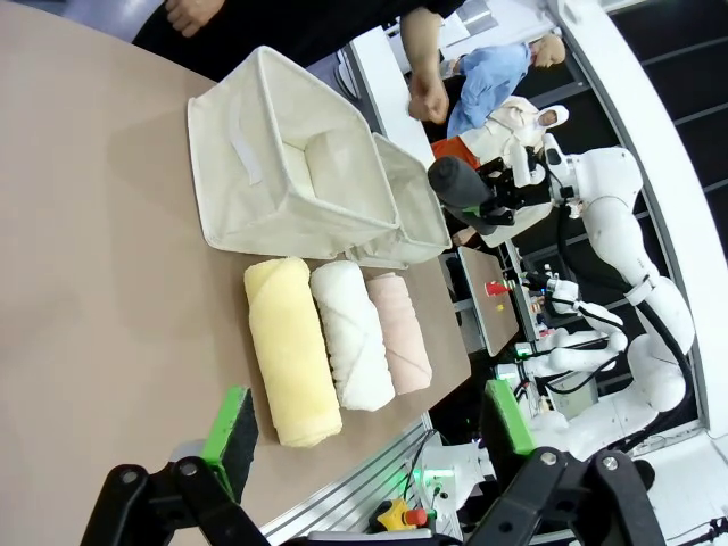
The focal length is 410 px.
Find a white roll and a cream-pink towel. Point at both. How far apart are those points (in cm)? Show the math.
White roll: pixel (355, 344), depth ≈ 54.9 cm
Cream-pink towel: pixel (407, 361), depth ≈ 68.8 cm
Offset across the image ≈ 10.0 cm
Depth offset = 68.8 − 54.9 = 13.9 cm
Total distance = √(offset across the image² + depth offset²) = √(10.0² + 13.9²) = 17.1 cm
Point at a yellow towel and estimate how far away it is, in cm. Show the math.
Location: (284, 319)
Edge pixels: (271, 261), (311, 445)
Size in pixels = √((311 − 271)² + (445 − 261)²) = 188 px
Real size ≈ 21.0 cm
Depth = focal length × real size ÷ size in pixels = 410 × 21.0 ÷ 188 = 45.8 cm
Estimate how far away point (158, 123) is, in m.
0.43
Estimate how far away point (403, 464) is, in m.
0.95
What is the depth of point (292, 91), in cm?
53.2
